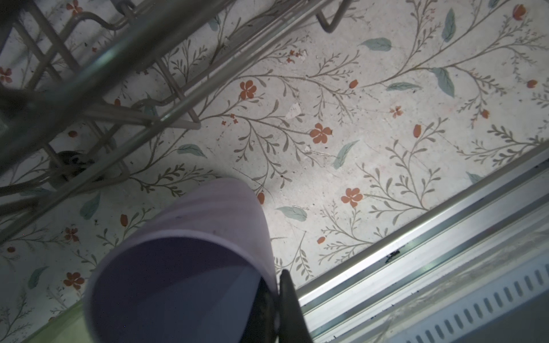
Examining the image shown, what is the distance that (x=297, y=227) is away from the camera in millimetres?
187

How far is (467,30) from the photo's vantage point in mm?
162

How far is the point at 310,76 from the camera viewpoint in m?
0.17

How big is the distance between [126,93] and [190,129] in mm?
61

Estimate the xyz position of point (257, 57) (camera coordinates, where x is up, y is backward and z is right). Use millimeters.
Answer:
(91, -164, -15)

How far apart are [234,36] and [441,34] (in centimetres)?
17.4

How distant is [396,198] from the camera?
183 millimetres

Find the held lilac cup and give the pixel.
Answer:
(190,237)

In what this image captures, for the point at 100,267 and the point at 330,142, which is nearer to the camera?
the point at 100,267

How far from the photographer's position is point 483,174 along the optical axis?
0.18m

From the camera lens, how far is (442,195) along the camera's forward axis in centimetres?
18.3

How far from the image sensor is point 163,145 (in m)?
0.17

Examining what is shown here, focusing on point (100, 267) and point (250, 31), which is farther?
point (250, 31)

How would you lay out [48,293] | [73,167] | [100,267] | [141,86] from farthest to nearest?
1. [48,293]
2. [141,86]
3. [73,167]
4. [100,267]

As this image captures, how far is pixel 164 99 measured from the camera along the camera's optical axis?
168 mm

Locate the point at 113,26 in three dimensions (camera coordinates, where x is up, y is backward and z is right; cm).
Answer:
(11.3, -15.9, -13.4)

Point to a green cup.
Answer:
[56,318]

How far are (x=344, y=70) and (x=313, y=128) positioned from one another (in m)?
0.05

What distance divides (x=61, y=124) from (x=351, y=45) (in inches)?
7.43
